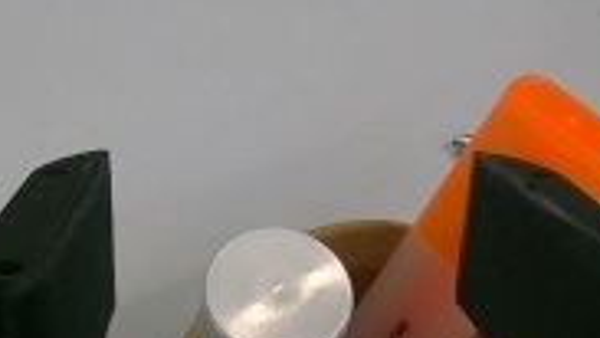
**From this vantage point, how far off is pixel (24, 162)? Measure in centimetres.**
Approximately 24.6 centimetres

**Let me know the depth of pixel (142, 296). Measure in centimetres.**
Approximately 22.6 centimetres

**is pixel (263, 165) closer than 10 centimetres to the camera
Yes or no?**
No

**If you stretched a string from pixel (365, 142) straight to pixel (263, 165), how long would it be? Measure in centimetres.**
Approximately 4.3 centimetres

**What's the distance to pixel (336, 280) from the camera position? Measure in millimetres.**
Approximately 123 millimetres

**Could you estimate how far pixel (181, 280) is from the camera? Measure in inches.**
Approximately 9.1 inches

